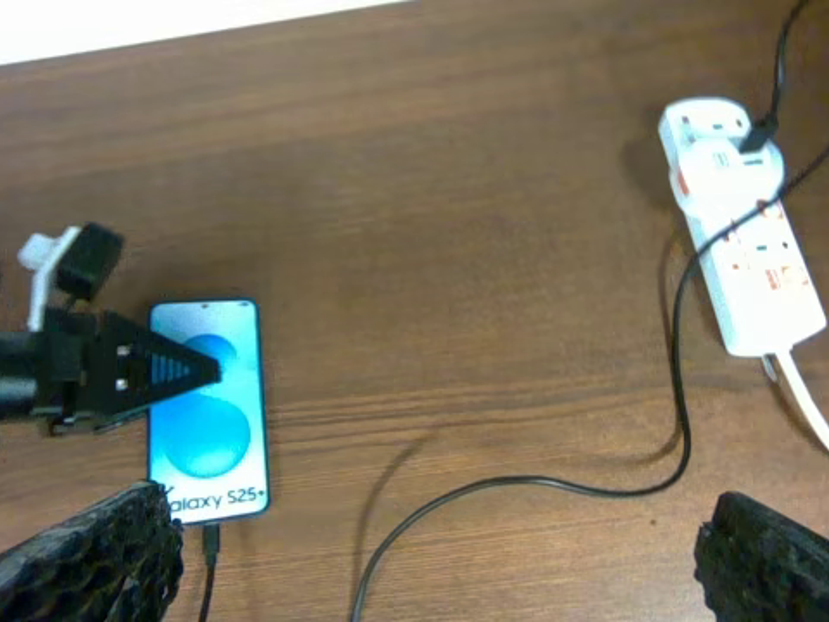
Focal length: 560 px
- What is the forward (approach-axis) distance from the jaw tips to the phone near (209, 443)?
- Something like 0.23 meters.
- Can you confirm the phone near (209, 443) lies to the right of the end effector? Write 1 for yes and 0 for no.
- 0
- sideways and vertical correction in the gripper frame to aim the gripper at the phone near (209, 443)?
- Move 0.16 meters left and 0.17 meters down.
